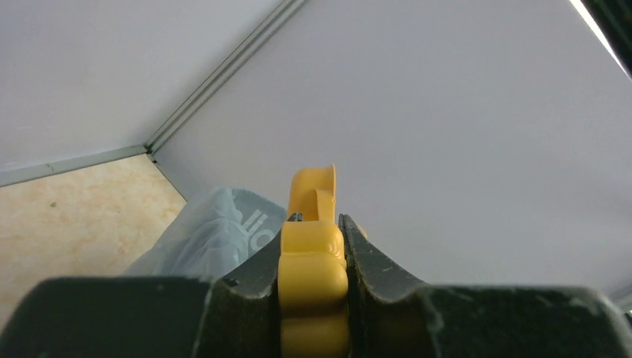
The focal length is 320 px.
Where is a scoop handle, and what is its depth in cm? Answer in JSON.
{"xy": [313, 261], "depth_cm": 8.0}
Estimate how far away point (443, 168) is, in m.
0.771
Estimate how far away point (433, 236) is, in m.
0.811
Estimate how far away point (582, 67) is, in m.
0.683
